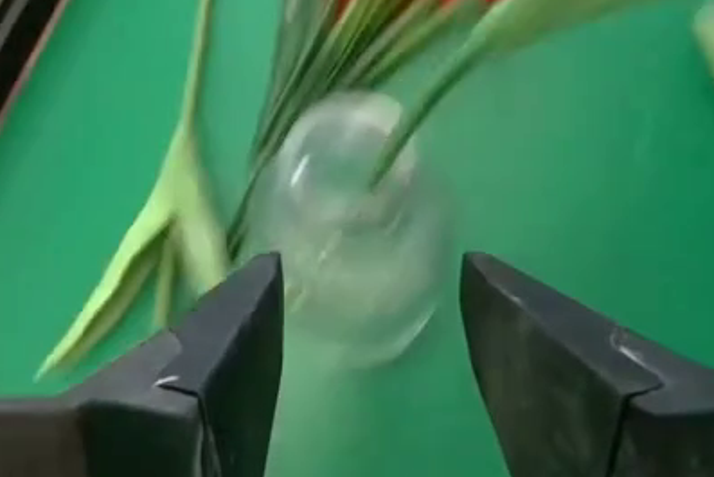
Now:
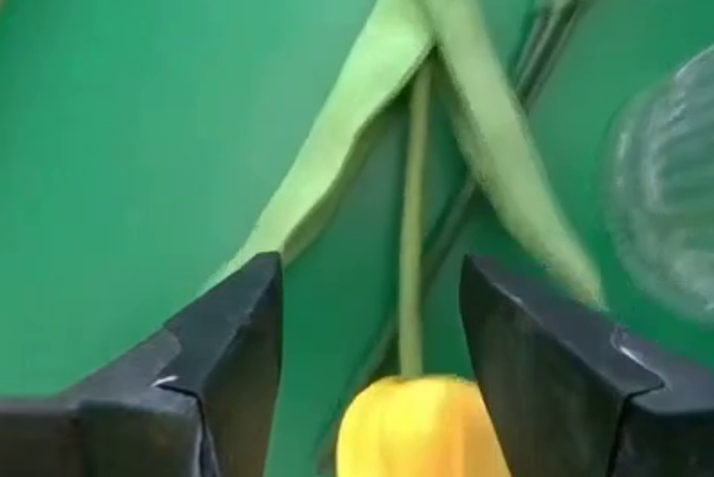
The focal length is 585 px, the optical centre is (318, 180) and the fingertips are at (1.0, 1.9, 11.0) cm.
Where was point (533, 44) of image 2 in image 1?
[241, 209]
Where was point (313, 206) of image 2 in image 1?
[101, 305]
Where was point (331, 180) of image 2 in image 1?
[112, 290]
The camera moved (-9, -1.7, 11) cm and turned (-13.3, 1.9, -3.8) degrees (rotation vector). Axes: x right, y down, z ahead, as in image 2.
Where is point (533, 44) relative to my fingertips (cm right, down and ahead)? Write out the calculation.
Same point in image 1: (241, 209)
Lens distortion: small
Corrected for the turn = (241, 209) rotated by (13.3, -1.9, 3.8) degrees = (222, 66)
Shift in x = 222 - 533 = -311 px
Pixels from centre = 222 - 318 = -96 px
Depth = (focal length * move right - pixels from centre * move ahead) / shift = (585 * (-9) - (-96) * 11) / (-311) = (-5265 - (-1056)) / (-311) = -4209 / (-311) = 13.5 cm
Right of the camera = (x - centre x) * depth / focal length = (533 - 318) * 13.5 / 585 = 5.0 cm
Down from the camera = (y - centre y) * depth / focal length = (44 - 180) * 13.5 / 585 = -3.1 cm
Offset = (right, down, depth) - fingertips = (5.0, -3.1, 13.5) - (1.0, 1.9, 11.0) = (4.0, -5.0, 2.5) cm
Between the fingers? no
